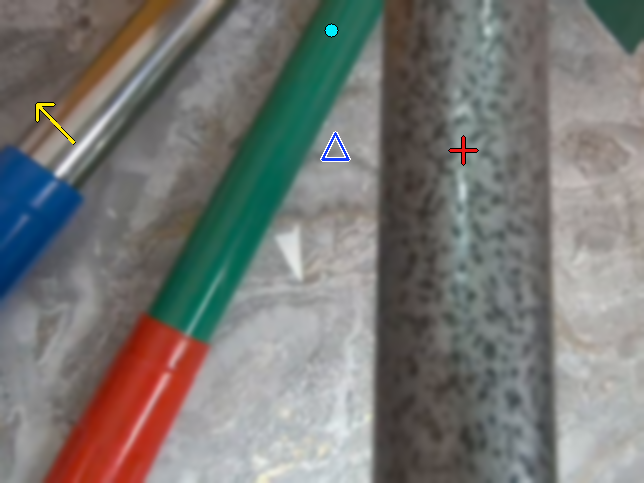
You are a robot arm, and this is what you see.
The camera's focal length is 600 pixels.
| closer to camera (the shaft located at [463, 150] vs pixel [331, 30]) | The shaft located at [463, 150] |
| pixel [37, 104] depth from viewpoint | 22.4cm |
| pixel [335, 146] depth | 24.6cm |
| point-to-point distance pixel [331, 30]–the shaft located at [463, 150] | 17.8cm |
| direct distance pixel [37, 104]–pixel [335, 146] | 9.9cm |
